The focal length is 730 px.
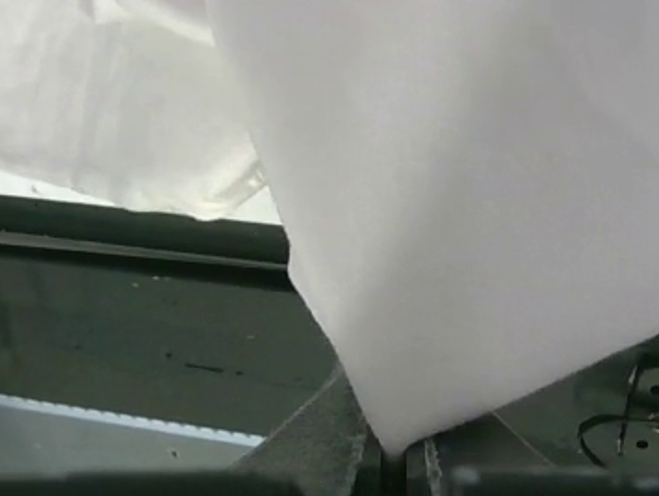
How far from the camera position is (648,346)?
33.4cm

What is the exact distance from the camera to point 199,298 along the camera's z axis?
0.395 metres

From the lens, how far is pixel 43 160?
14.57 inches

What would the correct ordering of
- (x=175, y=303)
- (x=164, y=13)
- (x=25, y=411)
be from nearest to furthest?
(x=164, y=13) < (x=175, y=303) < (x=25, y=411)

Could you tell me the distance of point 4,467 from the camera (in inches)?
21.90

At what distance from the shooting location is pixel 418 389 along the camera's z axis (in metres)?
0.104

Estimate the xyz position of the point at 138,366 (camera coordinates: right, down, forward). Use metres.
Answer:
(-0.110, 0.069, 0.439)

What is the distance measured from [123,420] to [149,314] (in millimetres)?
103

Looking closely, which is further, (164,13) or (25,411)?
(25,411)

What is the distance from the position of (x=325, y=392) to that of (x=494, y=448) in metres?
0.031

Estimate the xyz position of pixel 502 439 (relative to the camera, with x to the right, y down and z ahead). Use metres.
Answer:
(0.021, 0.023, 0.085)

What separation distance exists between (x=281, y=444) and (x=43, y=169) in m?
0.324

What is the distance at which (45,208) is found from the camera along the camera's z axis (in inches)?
15.49

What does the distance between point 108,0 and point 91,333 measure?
20.2cm

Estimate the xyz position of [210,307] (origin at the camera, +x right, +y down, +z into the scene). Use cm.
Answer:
(-6.2, 3.1, 39.6)

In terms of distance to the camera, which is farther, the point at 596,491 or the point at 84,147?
the point at 84,147

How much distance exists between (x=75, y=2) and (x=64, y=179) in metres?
0.095

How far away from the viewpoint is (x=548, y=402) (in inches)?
14.51

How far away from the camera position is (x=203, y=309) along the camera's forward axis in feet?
1.308

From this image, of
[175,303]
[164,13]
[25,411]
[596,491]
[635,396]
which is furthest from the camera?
[25,411]

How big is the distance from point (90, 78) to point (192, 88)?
0.049 meters

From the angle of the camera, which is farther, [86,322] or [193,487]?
[86,322]

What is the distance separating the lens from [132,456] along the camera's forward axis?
500mm
